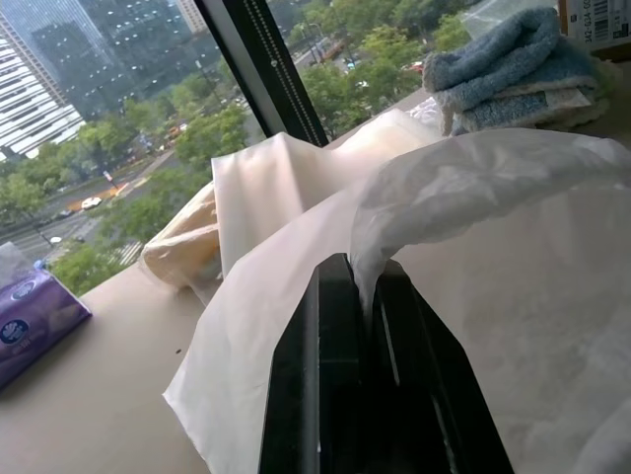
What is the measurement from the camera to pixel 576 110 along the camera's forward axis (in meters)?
0.316

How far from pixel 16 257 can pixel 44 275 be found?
0.031 m

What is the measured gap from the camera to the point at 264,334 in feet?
0.442

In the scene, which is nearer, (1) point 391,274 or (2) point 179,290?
(1) point 391,274

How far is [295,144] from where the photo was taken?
37.2 centimetres

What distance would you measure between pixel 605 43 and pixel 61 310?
2.017ft

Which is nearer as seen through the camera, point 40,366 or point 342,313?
point 342,313

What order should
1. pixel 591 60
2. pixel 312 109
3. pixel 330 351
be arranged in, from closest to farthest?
pixel 330 351, pixel 591 60, pixel 312 109

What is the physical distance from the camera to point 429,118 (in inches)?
15.18

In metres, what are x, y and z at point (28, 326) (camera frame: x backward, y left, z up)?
(-0.378, 0.282, -0.086)

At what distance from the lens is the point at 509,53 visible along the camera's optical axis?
1.051ft

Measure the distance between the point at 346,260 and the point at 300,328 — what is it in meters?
0.019

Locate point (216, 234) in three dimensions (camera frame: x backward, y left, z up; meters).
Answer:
(-0.356, 0.090, 0.004)

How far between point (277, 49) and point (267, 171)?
429 mm

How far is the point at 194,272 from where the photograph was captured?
1.168 ft

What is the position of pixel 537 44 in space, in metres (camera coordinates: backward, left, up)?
(-0.308, -0.179, 0.157)

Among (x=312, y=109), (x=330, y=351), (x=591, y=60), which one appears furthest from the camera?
(x=312, y=109)

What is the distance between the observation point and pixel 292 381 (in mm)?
62

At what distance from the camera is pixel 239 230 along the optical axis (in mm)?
315

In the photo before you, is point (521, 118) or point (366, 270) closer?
point (366, 270)

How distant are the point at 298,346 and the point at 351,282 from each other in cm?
1.7

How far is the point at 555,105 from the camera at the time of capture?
0.312 m

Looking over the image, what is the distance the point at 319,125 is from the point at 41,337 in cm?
53.8
